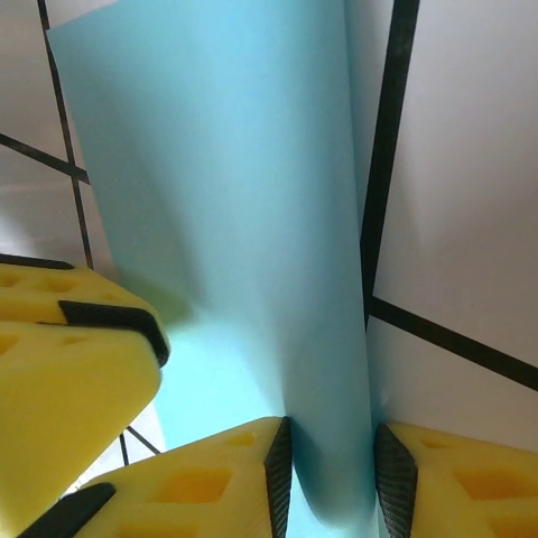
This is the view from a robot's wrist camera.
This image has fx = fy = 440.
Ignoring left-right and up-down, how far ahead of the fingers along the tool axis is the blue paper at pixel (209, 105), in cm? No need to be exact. ~2 cm
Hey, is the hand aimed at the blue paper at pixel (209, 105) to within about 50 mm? no
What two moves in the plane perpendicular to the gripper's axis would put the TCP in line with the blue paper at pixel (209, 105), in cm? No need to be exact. 3 cm left, 6 cm up
